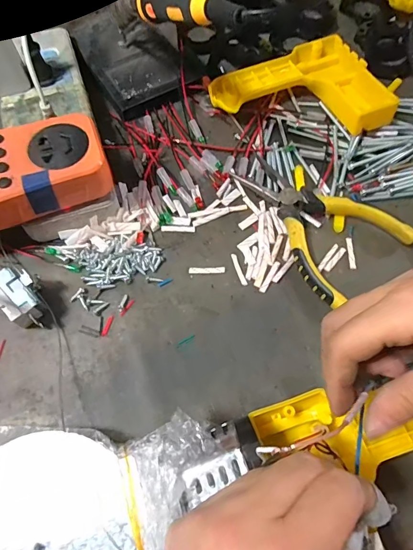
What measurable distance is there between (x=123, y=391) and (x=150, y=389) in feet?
0.062

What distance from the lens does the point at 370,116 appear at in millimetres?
336

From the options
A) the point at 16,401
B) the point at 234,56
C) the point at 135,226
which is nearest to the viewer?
the point at 16,401

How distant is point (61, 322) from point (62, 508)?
12.1cm

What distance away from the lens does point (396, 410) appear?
176 millimetres

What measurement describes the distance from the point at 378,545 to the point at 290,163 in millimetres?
285

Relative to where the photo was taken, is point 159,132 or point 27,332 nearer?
point 27,332

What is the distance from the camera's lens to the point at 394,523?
0.232m

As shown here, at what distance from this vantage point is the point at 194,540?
0.488ft

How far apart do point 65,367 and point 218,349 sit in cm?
10.9

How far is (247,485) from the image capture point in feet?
0.537

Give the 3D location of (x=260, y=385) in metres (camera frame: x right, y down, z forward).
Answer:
(0.038, 0.077, 0.263)

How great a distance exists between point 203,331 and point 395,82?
13.21 inches

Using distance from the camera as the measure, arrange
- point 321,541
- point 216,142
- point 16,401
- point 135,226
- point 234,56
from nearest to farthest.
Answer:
point 321,541 → point 16,401 → point 135,226 → point 216,142 → point 234,56

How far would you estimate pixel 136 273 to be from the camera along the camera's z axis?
294mm

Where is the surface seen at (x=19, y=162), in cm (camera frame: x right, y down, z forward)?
(-12.8, -7.7, 25.8)

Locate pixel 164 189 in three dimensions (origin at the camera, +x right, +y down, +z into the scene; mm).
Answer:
(-37, -75, 325)

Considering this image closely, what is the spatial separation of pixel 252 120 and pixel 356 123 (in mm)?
96

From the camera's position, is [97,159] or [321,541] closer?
[321,541]

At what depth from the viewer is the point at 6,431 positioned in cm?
23.5

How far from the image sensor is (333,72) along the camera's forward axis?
388 millimetres

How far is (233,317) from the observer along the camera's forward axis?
28.3 cm
